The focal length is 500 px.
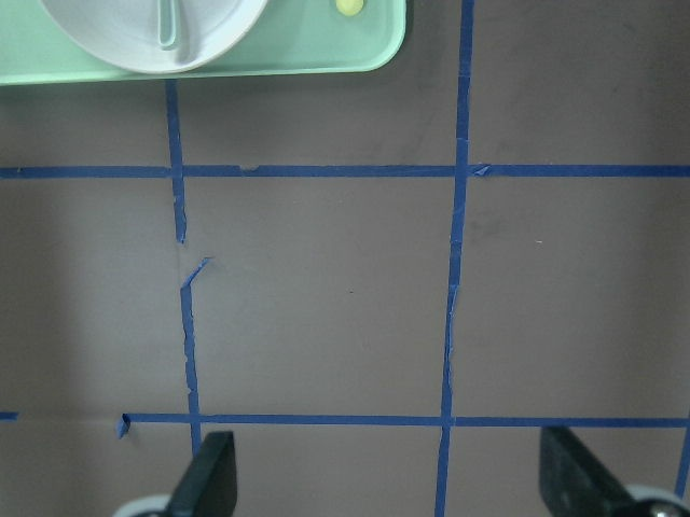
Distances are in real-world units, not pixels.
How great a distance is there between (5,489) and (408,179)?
0.512 metres

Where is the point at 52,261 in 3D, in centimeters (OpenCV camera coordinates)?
(-26.6, 0.1, 45.2)

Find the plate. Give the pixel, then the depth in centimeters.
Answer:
[108, 32], 40.0 centimeters

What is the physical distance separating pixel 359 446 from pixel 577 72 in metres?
0.388

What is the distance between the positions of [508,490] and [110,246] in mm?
448

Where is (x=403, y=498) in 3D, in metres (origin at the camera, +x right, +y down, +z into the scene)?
(0.058, 0.240, 0.503)

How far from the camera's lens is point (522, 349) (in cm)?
46.4

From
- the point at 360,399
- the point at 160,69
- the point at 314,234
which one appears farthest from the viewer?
the point at 360,399

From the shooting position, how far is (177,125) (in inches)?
16.63

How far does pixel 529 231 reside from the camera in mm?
438

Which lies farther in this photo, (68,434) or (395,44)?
(68,434)

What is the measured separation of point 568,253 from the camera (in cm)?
44.2

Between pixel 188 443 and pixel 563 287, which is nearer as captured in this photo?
pixel 563 287

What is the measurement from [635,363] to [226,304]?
1.257ft

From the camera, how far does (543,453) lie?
0.469ft

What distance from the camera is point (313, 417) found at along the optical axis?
1.586 ft

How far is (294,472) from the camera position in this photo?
499mm

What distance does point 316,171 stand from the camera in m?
0.429
